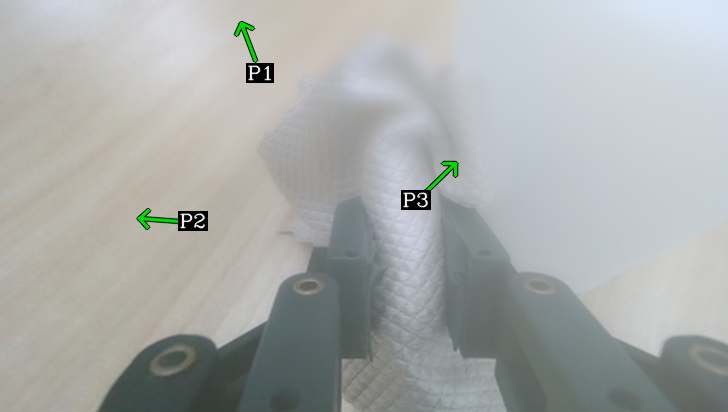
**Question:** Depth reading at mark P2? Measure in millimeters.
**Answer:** 165 millimetres

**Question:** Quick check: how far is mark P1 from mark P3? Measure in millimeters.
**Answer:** 195 millimetres

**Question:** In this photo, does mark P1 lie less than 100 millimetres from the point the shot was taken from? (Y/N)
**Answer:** N

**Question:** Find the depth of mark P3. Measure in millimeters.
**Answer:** 88 millimetres

